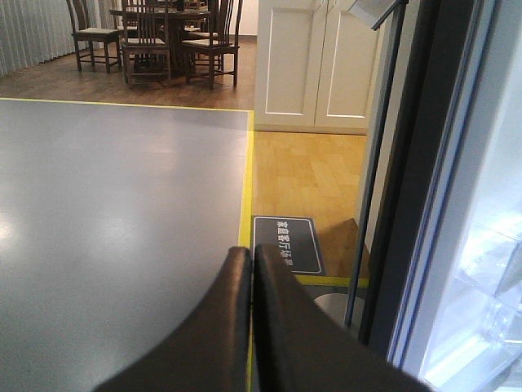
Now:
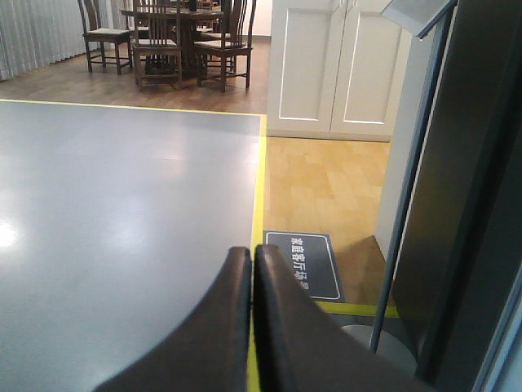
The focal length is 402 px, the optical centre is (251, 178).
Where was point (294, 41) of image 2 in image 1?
[279, 39]
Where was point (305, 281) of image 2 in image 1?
[290, 258]
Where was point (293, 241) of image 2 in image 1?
[279, 224]
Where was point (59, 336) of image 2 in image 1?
[63, 308]
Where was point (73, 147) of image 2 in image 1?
[67, 142]
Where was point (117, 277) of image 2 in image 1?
[115, 257]
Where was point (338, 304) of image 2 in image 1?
[319, 277]
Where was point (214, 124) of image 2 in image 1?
[203, 120]
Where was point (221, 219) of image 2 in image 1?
[211, 205]
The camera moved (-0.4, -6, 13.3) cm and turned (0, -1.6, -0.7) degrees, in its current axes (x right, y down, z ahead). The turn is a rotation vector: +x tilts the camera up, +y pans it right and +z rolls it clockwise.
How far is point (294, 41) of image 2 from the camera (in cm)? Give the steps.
Same point in image 1: (279, 39)
Lens distortion: small
Without the rotation = (279, 39) rotated by (0, 1.6, 0.7) degrees = (292, 39)
Disparity in x = 292 − 294 = -2 px, too small to triangulate
Depth by eye ≈ 290.6 cm
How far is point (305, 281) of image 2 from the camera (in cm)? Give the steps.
Same point in image 1: (290, 258)
Lens distortion: small
Without the rotation = (290, 258) rotated by (0, 1.6, 0.7) degrees = (300, 259)
Disparity in y = 259 − 281 = -22 px
Pixels from centre = 259 − 178 = 81 px
Depth = (focal length × move down − pixels from centre × move ahead) ÷ disparity = (402 × (-6) − 81 × 13.3) ÷ (-22) = (-2412 − 1077.3) ÷ (-22) = -3489.3 ÷ (-22) = 158.6 cm
